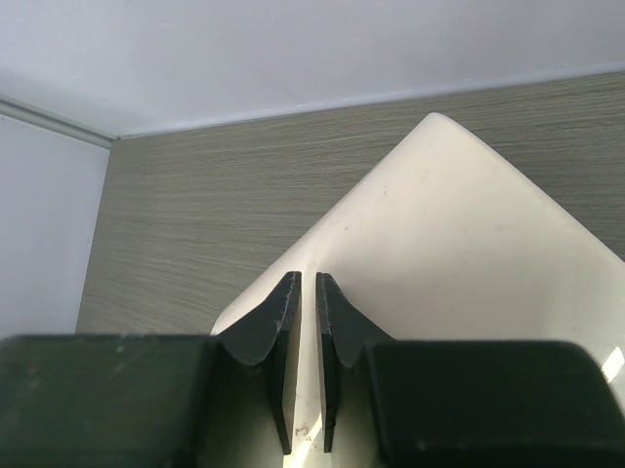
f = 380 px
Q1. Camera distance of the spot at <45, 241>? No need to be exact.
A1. 74 cm

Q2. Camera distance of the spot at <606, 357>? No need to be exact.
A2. 13 cm

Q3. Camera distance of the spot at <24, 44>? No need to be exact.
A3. 45 cm

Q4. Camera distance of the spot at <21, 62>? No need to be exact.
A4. 51 cm

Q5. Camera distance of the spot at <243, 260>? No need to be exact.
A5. 52 cm

